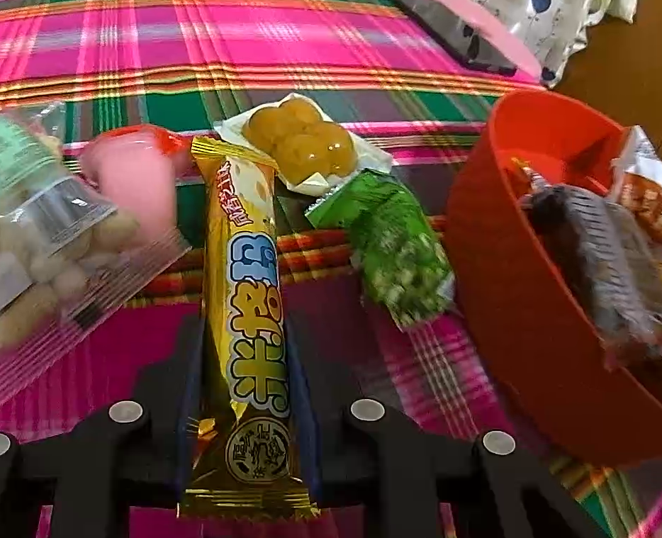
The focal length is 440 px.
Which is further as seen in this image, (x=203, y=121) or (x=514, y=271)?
(x=203, y=121)

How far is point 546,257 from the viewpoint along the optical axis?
137 mm

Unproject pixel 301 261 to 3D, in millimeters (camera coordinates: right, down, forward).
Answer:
(-12, -3, 178)

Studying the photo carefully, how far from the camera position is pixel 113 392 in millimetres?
126

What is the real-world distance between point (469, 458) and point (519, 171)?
0.188m

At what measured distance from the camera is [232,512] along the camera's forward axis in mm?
93

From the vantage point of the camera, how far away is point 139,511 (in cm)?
10.8

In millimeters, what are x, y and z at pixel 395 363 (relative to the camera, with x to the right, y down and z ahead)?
(26, 36, 164)

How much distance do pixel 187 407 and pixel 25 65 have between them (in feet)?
0.845

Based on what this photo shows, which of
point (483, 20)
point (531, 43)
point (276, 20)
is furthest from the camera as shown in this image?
point (531, 43)

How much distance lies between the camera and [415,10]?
0.401m

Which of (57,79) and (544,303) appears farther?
(57,79)

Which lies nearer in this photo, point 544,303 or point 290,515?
point 290,515

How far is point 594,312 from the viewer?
128mm

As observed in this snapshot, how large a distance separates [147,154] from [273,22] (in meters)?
0.237

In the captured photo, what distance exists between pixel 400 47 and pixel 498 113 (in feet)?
0.592

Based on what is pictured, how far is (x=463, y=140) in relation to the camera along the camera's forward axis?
0.895 feet

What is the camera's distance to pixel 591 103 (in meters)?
0.867

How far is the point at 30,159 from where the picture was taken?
0.101 meters

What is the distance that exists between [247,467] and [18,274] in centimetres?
8.2

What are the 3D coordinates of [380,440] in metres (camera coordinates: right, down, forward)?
(0.010, 0.032, 0.077)

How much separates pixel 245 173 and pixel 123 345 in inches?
2.90

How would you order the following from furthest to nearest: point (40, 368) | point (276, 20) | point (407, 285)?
point (276, 20)
point (407, 285)
point (40, 368)
